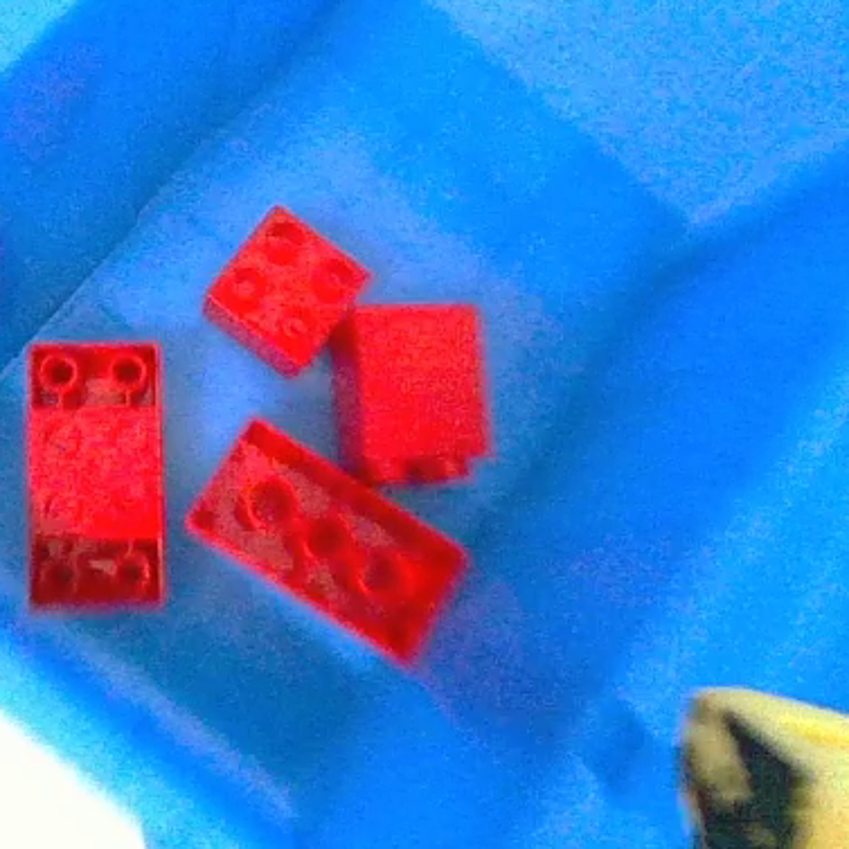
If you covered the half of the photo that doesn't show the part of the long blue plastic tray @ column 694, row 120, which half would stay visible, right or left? right
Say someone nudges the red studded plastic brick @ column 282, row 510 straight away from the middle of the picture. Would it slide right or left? left
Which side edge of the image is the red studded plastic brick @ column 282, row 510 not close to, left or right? right
